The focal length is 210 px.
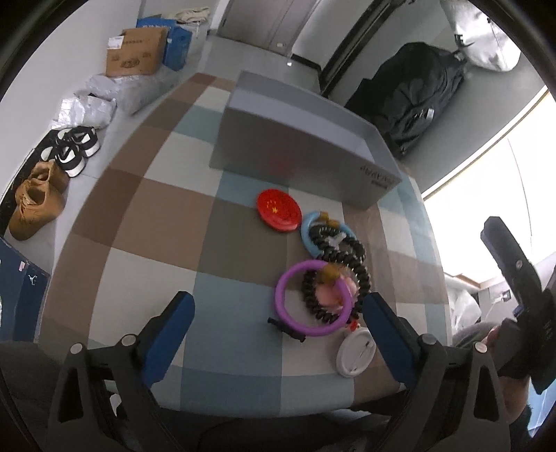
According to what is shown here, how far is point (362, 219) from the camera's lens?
22.4 centimetres

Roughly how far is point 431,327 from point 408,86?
49.8 centimetres

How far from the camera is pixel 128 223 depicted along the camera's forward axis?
12.2 centimetres

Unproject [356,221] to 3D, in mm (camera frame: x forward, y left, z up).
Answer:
(217, -84, 17)

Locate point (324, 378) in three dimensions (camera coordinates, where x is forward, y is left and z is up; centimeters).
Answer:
(12.8, -3.4, -10.2)

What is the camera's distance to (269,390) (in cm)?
11.2

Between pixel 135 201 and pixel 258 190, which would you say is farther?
pixel 258 190

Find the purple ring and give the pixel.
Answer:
(311, 297)

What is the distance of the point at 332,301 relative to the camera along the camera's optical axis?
145 millimetres

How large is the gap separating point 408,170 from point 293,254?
35.2 cm

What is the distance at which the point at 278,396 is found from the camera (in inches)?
4.37

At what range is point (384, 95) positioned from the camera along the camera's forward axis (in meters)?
0.401

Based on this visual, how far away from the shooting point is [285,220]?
0.172 meters

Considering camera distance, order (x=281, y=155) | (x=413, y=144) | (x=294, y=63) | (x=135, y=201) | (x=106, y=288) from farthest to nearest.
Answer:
(x=294, y=63), (x=413, y=144), (x=281, y=155), (x=135, y=201), (x=106, y=288)

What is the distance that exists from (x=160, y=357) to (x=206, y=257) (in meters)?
0.082

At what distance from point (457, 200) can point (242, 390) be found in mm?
614

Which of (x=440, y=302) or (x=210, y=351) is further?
(x=440, y=302)

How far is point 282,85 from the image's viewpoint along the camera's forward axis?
0.607 feet
